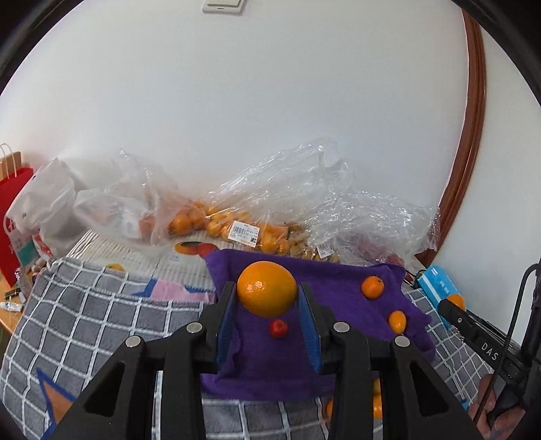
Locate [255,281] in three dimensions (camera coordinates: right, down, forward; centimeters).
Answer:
(-0.6, 2.4, 10.7)

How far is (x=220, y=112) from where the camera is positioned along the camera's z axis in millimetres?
360

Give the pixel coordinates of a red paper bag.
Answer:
(6, 194)

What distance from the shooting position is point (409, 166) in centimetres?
45.7

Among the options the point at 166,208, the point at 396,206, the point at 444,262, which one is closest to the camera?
the point at 166,208

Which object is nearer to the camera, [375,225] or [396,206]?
[396,206]

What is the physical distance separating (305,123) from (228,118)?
0.161 m

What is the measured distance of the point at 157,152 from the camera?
381 mm

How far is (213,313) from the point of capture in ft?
0.272

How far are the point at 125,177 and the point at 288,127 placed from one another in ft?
1.059

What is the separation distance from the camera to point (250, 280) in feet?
0.356

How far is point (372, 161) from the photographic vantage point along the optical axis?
0.444 metres

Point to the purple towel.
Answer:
[342, 301]

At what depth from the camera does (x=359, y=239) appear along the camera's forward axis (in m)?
0.385

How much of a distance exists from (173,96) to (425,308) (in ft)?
2.256

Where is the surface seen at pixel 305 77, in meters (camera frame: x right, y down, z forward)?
(0.080, -0.328, 0.336)

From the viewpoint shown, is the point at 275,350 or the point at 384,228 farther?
the point at 384,228

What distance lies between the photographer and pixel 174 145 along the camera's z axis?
0.379 meters

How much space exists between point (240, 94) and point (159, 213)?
285 mm
